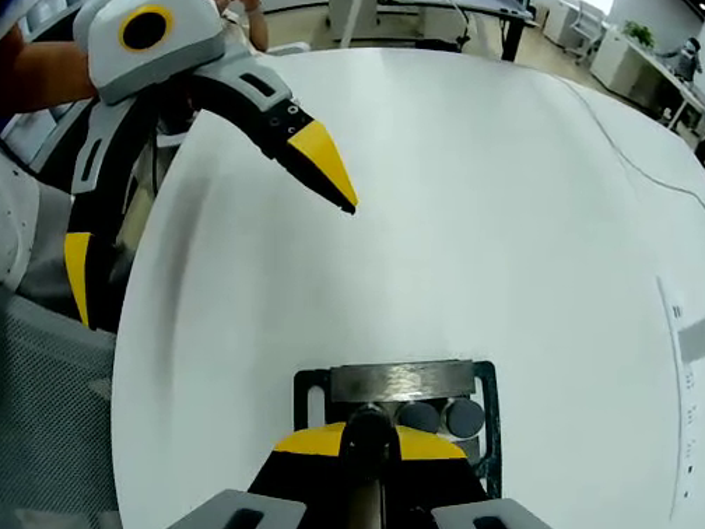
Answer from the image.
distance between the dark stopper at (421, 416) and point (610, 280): 0.24 m
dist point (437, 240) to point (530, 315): 0.10 m
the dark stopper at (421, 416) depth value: 0.12 m
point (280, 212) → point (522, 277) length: 0.21 m
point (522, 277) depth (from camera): 0.21 m
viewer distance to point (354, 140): 0.29 m
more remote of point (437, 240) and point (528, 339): point (437, 240)
